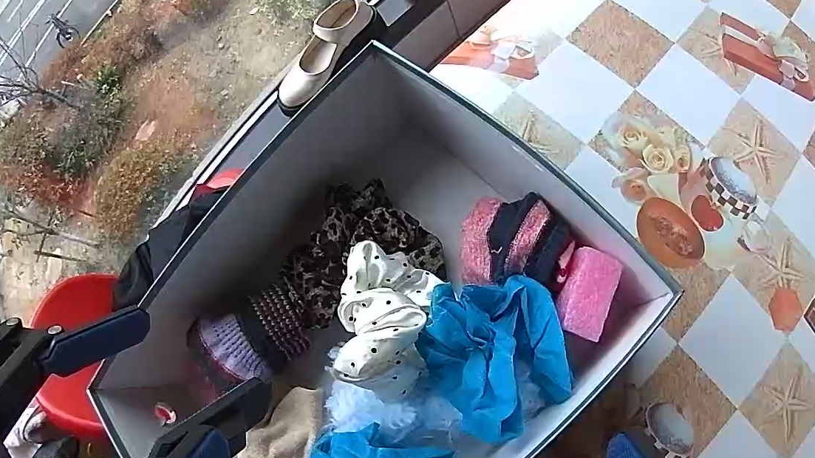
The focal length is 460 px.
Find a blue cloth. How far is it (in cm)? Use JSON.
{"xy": [474, 335], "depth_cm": 20.7}
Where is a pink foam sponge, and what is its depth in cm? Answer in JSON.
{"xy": [584, 301], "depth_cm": 20.9}
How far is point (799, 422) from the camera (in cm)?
22.4
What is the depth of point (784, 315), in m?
0.236
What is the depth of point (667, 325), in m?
0.258
